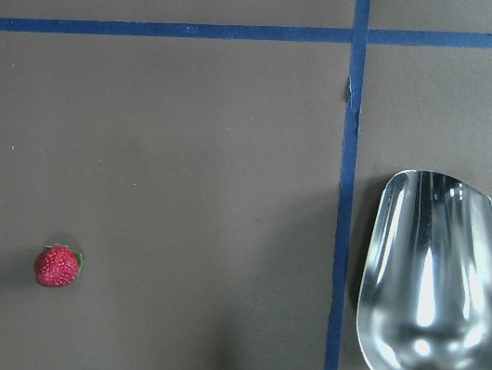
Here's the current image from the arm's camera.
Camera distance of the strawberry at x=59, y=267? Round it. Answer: 32 centimeters
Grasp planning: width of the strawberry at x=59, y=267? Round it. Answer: 3 centimeters
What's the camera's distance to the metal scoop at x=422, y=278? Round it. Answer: 29 centimeters
